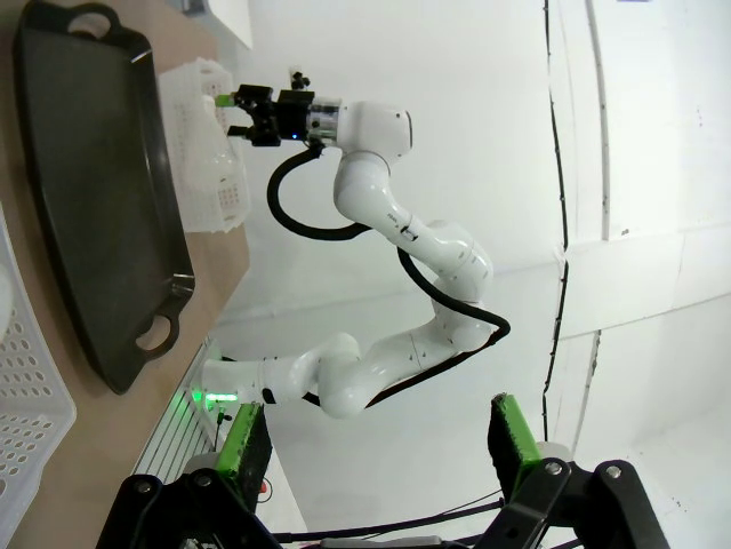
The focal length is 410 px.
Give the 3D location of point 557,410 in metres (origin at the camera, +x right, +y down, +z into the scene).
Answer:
(1.188, 0.801, 2.283)

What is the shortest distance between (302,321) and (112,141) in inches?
65.94

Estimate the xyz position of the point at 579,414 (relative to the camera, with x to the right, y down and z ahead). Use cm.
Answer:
(137.5, 86.3, 232.0)

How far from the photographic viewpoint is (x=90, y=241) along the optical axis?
36.7 centimetres

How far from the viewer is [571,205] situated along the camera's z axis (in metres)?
1.749

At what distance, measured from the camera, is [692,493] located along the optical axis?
1961 mm

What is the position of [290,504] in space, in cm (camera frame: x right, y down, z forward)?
(-29.2, 87.7, 143.7)

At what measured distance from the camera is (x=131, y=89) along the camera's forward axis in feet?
1.508

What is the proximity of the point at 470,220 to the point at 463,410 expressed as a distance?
108.2 centimetres

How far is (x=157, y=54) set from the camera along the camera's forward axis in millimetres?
543

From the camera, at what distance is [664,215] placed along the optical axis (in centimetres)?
178.5

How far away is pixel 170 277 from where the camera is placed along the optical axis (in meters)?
0.563

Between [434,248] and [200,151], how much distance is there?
429 mm

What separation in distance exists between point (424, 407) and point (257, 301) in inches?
41.60

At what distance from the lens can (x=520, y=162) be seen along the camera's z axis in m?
1.662

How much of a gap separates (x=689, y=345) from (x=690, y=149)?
133.8cm

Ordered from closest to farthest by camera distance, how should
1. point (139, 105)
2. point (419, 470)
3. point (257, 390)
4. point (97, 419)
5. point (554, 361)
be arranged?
point (97, 419) < point (139, 105) < point (257, 390) < point (554, 361) < point (419, 470)

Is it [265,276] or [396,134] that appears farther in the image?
[265,276]

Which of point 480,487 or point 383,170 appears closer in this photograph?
point 383,170

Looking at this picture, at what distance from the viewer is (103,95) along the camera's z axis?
39.0 cm

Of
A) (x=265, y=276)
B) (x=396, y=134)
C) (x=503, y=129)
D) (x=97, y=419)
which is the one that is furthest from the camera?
(x=265, y=276)

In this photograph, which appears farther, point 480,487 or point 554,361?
point 480,487

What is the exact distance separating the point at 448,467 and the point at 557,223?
62.55 inches
